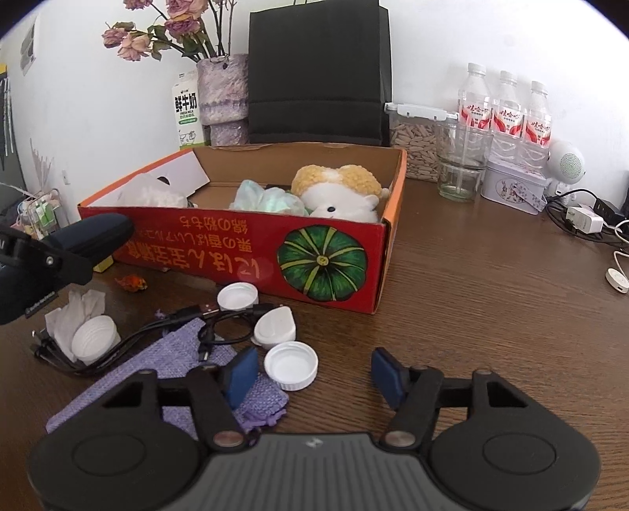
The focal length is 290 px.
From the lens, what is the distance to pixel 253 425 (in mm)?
132

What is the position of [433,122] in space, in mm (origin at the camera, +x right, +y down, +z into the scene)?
(182, -251, 378)

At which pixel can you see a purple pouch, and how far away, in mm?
(173, 362), 160 mm

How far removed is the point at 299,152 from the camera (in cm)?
36.9

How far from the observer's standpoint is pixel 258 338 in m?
0.176

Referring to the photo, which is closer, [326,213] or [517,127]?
[326,213]

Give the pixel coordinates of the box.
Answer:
(252,252)

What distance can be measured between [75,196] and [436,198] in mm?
1684

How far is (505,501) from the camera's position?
3.2 cm

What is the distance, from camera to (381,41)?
331mm

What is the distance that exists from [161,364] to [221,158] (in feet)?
1.157

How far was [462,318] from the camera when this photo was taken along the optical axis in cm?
19.7

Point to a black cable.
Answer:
(220, 326)

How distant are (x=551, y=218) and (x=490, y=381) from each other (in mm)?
440

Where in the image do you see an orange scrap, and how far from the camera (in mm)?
(132, 282), 225 mm

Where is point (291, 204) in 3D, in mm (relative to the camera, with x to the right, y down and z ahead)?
(-17, -56, 201)

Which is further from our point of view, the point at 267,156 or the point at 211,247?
the point at 267,156

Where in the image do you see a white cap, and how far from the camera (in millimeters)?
[291,364], 160 millimeters

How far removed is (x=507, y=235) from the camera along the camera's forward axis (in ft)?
0.985

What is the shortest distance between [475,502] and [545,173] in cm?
58.5

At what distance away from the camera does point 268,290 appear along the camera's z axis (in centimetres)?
21.7

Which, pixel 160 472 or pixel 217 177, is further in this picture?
pixel 217 177
